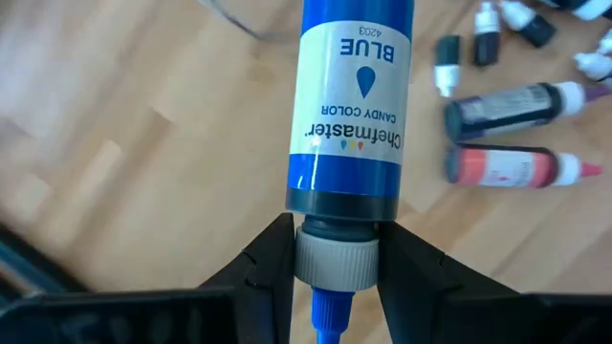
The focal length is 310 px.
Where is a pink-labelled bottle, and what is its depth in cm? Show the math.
Pixel: (483, 165)
Opposite edges: (523, 187), (524, 147)
Size in pixels = √((524 - 523)² + (187 - 147)²) = 40 px
Physical size ≈ 3.2 cm
Depth = focal length · physical size / size in pixels = 310 · 3.2 / 40 = 24.8 cm
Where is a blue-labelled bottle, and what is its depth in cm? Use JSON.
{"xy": [356, 46], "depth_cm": 8.4}
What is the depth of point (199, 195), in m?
0.306
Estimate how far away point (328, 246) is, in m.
0.085
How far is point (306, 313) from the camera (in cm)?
31.8
